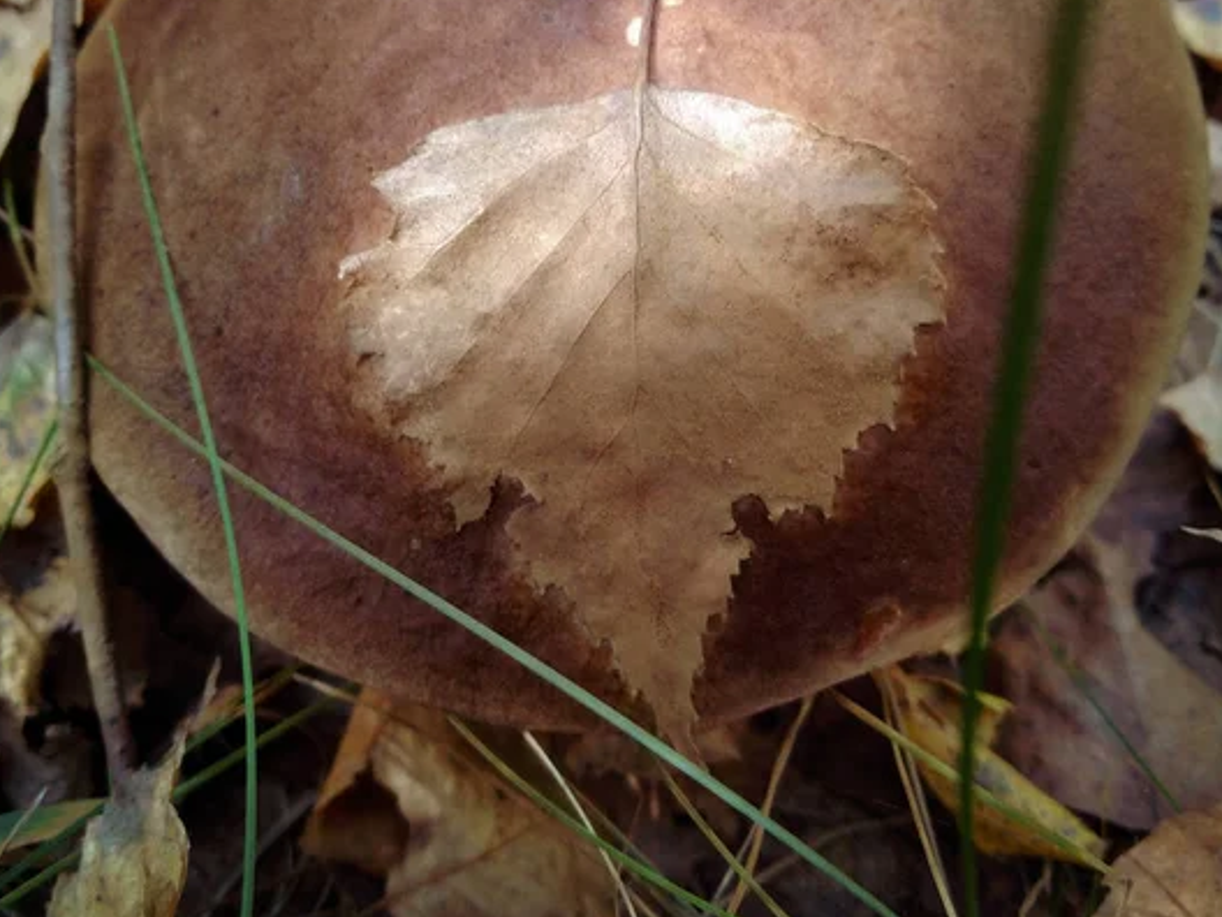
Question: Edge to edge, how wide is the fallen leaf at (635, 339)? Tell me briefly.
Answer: I'd estimate 4.4 cm.

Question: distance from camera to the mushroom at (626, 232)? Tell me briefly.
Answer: 14.5 cm or so.

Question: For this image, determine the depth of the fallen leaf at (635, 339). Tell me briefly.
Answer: Its depth is about 14.4 cm.

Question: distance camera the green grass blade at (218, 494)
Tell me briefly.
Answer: 15.9 cm, roughly.

